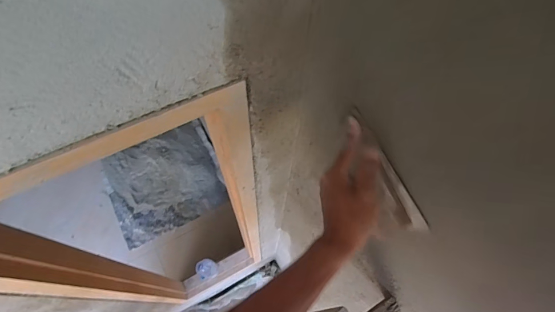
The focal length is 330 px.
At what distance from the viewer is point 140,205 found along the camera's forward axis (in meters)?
2.497

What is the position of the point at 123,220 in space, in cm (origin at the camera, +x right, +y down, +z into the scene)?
(-117.0, 49.3, 248.3)

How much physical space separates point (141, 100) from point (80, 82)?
0.065m

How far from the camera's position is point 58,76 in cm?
28.2

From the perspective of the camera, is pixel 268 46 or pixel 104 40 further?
pixel 268 46

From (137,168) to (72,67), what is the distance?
96.39 inches

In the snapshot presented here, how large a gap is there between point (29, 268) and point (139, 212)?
77.67 inches

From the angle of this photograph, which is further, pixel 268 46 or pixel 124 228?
pixel 124 228

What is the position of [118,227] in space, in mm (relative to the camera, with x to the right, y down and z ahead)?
(-1209, 545, 2482)

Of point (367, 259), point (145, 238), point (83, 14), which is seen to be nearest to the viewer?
point (83, 14)

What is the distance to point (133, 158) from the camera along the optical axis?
2.540 metres

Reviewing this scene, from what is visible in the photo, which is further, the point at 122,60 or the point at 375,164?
the point at 375,164

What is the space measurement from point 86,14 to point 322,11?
0.239 metres

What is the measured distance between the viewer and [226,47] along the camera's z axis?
352mm

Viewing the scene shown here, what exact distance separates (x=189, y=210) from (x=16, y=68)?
2301mm

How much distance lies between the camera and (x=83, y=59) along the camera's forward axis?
0.281 meters

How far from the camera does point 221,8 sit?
0.310m

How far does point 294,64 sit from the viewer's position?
1.422 feet

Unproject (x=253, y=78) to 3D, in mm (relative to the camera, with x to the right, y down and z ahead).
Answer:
(-31, -99, 416)

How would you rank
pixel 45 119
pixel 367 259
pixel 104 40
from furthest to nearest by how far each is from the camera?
pixel 367 259 > pixel 45 119 > pixel 104 40

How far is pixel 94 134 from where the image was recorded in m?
0.358

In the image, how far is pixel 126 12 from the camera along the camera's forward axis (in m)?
0.267

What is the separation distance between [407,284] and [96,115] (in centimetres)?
46.4
